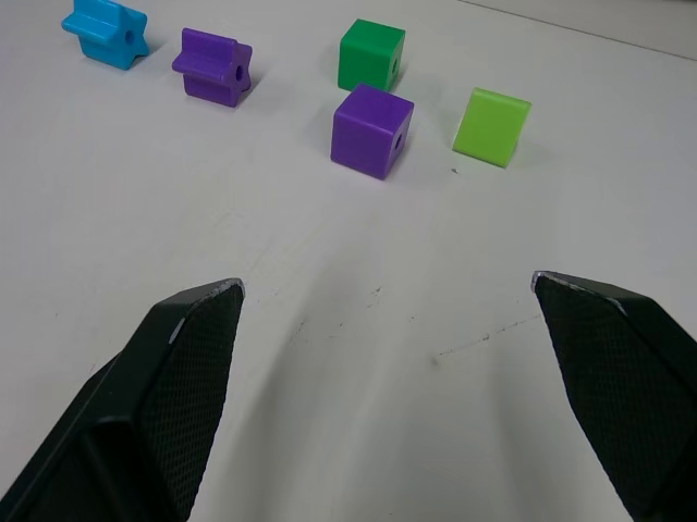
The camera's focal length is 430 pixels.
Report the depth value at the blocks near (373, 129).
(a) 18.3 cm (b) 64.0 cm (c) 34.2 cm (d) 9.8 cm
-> a
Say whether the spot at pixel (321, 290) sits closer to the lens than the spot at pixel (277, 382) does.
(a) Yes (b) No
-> b
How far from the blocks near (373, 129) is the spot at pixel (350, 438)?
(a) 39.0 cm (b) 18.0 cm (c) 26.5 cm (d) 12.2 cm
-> d
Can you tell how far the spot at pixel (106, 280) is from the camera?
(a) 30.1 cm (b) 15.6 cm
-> b
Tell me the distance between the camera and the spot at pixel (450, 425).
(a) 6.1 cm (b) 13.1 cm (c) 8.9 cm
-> b
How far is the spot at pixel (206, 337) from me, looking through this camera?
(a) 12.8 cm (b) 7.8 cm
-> b
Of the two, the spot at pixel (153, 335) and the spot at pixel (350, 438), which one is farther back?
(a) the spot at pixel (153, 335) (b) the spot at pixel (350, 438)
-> b
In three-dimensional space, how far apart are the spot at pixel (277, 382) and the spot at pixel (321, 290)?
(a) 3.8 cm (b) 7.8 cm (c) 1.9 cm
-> a
